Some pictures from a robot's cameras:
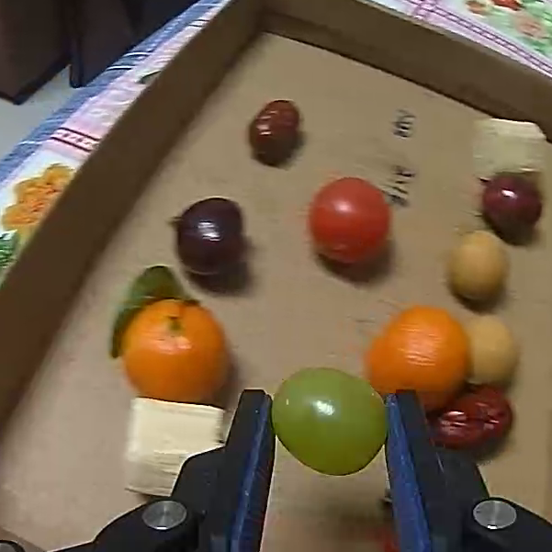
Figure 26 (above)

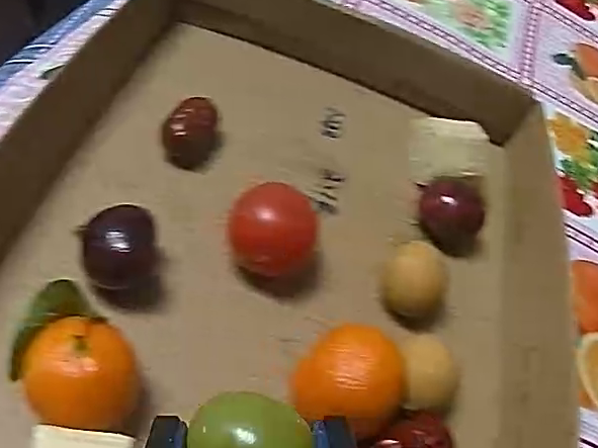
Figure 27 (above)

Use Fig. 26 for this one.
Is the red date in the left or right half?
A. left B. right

B

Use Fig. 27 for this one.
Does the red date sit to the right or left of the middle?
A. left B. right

B

